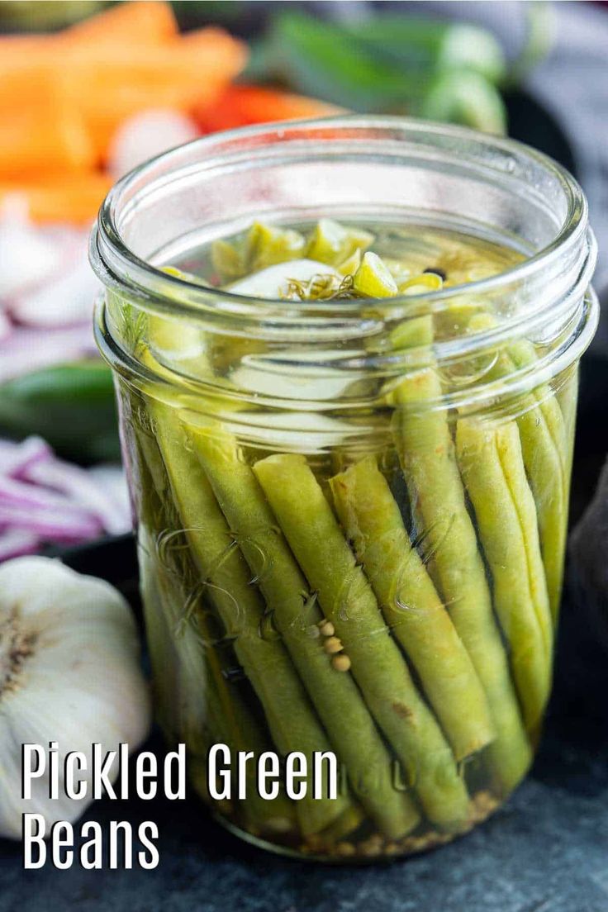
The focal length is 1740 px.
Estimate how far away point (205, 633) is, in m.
0.32
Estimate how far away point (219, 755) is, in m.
0.33
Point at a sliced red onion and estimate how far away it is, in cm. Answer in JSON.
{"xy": [78, 492], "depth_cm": 43.0}
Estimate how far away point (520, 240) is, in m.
0.34
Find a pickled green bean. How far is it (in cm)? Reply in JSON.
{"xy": [245, 614], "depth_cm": 30.5}
